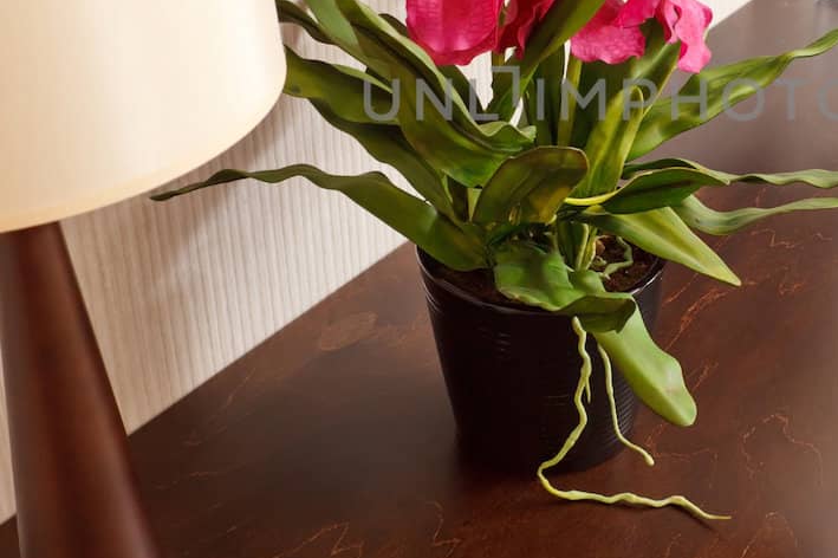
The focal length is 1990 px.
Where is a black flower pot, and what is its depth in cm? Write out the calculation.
Pixel: (524, 374)
Edge pixels: (420, 270), (618, 443)
Span in the image = sqrt((618 - 420)^2 + (443 - 270)^2) = 263 px
Actual span: about 17.3 cm
Distance from the camera = focal length * actual span / span in the image = 1990 * 17.3 / 263 = 130.9 cm
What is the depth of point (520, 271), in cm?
125.1
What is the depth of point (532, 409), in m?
1.309
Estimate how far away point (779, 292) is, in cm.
151.5
